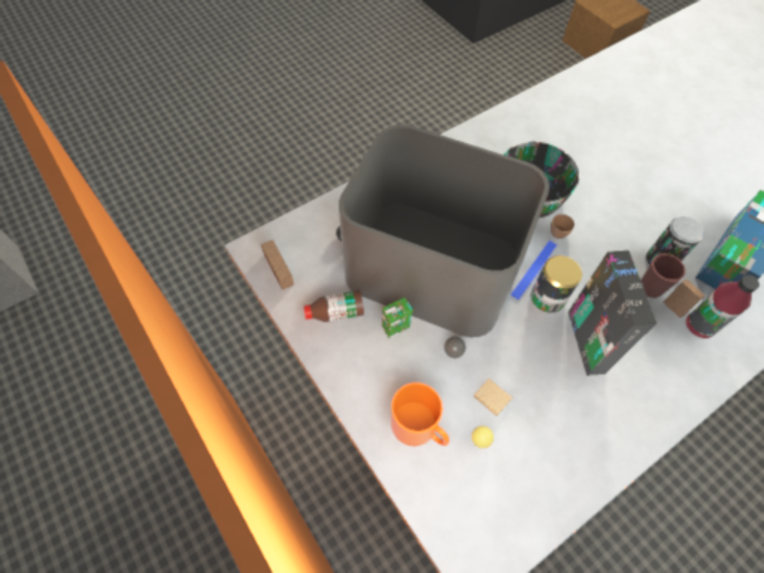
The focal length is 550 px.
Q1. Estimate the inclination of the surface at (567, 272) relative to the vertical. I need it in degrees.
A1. 90°.

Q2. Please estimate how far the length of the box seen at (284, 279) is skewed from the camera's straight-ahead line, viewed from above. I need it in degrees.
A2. 30°.

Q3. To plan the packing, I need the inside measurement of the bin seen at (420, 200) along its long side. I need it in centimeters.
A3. 31.9 cm.

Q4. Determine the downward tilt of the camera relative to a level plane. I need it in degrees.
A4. 60°.

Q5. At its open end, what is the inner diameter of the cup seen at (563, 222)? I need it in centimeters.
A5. 4.7 cm.

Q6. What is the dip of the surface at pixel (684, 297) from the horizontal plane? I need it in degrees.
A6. 89°.

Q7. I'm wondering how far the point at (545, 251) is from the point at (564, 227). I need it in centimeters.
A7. 8.6 cm.

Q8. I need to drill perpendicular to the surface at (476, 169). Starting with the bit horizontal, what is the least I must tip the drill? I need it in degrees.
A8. 0°.

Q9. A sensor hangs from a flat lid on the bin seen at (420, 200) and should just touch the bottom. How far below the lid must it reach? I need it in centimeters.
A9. 23.3 cm.

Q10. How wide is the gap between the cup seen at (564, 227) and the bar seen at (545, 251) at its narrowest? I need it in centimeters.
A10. 1.5 cm.

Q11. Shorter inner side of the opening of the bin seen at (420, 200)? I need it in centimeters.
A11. 24.7 cm.

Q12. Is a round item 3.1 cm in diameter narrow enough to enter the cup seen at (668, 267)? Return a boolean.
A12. True

